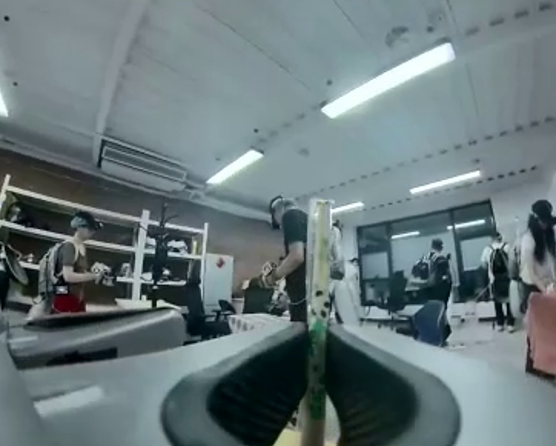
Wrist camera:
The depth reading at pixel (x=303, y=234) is 1.36 m.
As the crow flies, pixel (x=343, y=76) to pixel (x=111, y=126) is 2.93 m.
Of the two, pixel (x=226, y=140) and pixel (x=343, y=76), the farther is pixel (x=226, y=140).
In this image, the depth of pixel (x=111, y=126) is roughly 2.68 m.
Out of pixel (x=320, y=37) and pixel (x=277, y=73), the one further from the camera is pixel (x=277, y=73).
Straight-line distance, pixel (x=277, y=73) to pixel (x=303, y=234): 1.56 m.
